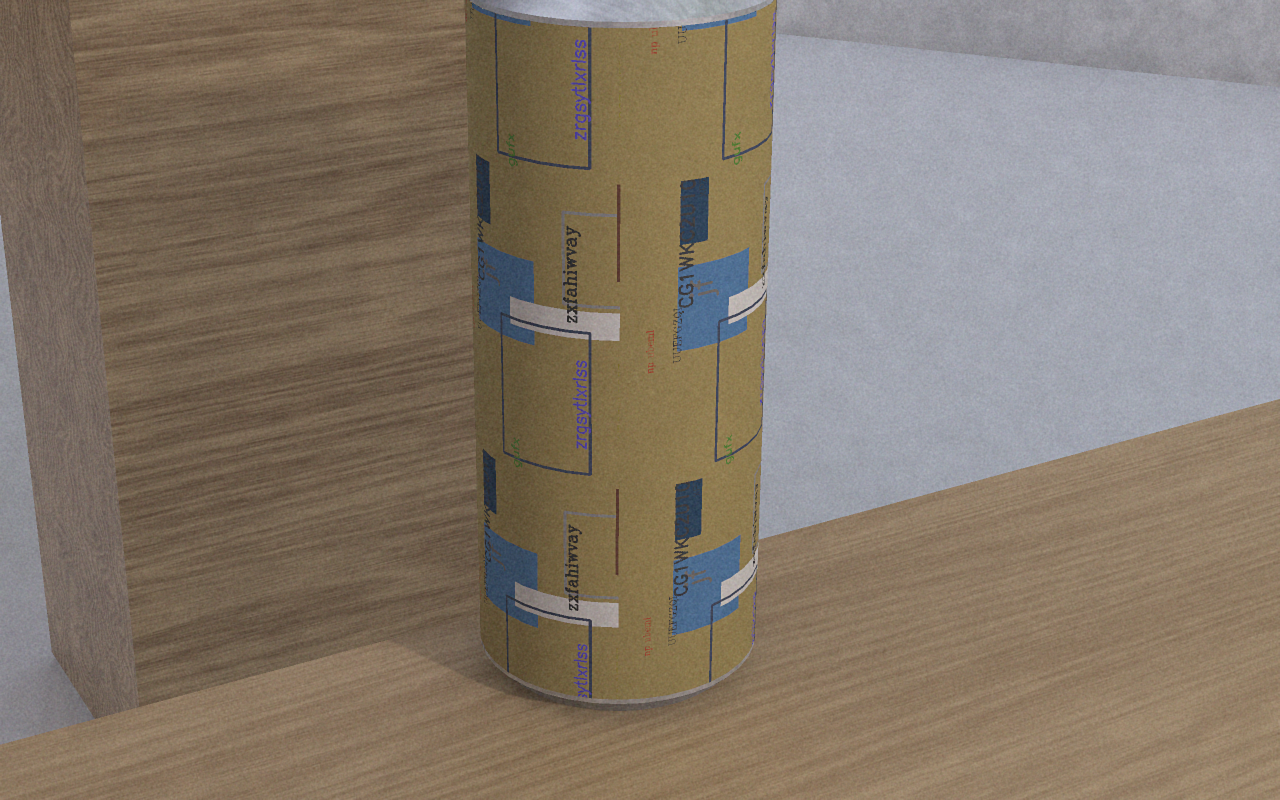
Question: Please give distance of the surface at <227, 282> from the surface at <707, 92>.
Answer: approx. 3.9 feet

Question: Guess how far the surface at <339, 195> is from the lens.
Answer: approx. 5.0 feet

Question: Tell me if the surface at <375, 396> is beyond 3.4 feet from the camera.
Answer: yes

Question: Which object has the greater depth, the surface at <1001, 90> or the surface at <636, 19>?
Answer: the surface at <1001, 90>

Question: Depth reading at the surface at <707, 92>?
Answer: approx. 1.1 feet

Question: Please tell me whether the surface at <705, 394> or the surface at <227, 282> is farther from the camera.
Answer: the surface at <227, 282>

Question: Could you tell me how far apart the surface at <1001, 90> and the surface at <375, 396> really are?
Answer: approx. 6.8 feet

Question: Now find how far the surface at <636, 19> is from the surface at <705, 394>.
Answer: approx. 0.2 feet

